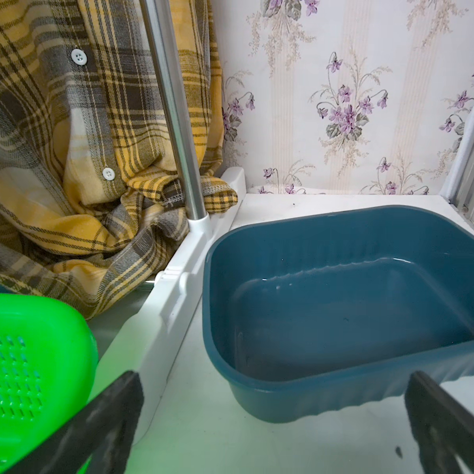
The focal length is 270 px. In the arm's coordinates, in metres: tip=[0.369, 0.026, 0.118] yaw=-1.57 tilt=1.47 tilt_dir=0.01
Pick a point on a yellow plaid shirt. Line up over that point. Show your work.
Yellow plaid shirt: at (15, 129)
Going straight down, the gripper lands: below the picture
Offset right in the picture ≈ -0.208 m
Offset up in the picture ≈ 0.168 m
Picture right, in the arm's axes = (cos(yaw), sin(yaw)) = (cos(-1.57), sin(-1.57)) = (0.001, -1.000)
Picture up, in the arm's axes = (-sin(yaw), cos(yaw)) = (1.000, 0.001)
Move = offset right × picture right + offset up × picture up = -0.208 × (0.001, -1.000) + 0.168 × (1.000, 0.001) = (0.168, 0.208) m
Goal = tip + move = (0.369, 0.026) + (0.168, 0.208) = (0.537, 0.234) m
Distance to move = √(0.168² + 0.208²) = 0.267 m
Lined up before moving (within 0.02 m)? 0.267 ≥ 0.02, so no
